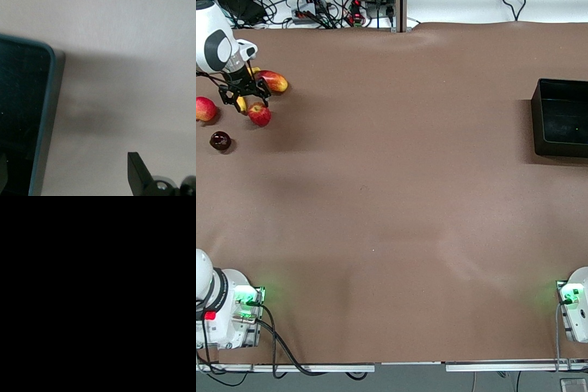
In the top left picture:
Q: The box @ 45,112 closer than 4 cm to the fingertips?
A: no
